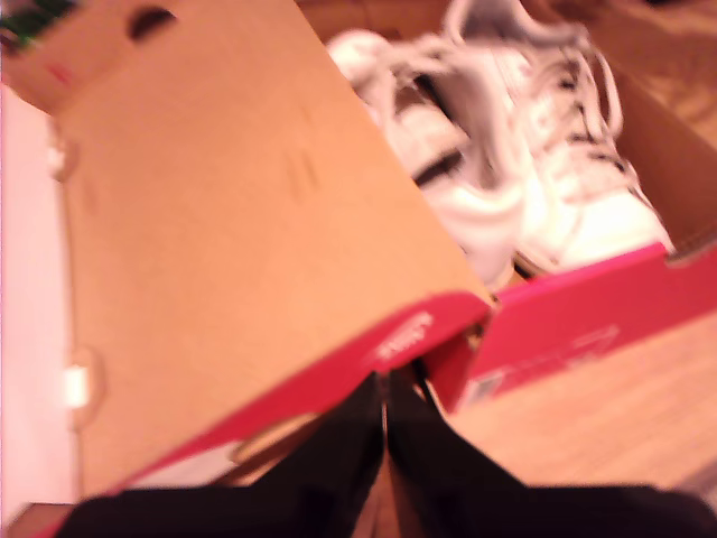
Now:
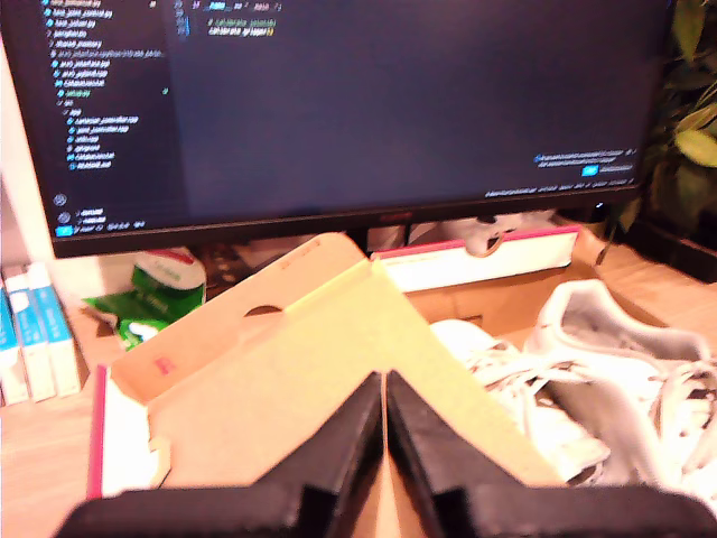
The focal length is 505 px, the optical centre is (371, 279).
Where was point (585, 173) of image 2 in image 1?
out of view
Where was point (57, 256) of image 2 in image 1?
out of view
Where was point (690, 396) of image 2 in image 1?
[556, 85]
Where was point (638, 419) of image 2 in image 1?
[493, 104]
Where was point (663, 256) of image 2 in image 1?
out of view
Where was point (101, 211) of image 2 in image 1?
out of view
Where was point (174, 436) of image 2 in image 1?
[77, 138]
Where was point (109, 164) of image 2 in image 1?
out of view
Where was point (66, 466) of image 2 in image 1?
out of view
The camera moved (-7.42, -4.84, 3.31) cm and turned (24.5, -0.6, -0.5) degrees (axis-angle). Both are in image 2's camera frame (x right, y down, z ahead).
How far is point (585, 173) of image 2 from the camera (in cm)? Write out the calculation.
Same point in image 1: out of view, so can't triangulate
Depth ≈ 51.0 cm
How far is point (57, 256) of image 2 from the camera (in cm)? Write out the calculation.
Same point in image 1: out of view, so can't triangulate
Depth ≈ 38.9 cm
